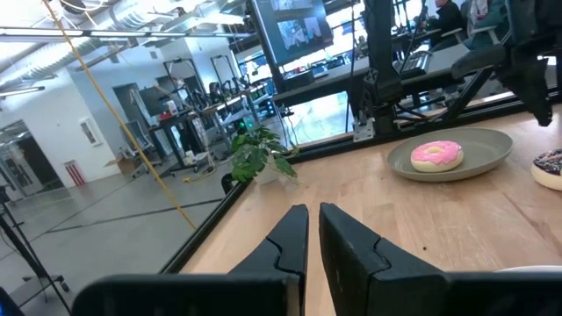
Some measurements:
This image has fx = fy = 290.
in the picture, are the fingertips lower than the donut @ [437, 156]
yes
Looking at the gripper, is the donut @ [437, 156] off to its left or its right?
right
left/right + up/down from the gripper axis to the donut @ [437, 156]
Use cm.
23.3 centimeters to the right, then 9.1 centimeters down
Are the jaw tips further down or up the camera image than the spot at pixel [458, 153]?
down
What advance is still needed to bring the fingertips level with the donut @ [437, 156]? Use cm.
32.7 centimeters
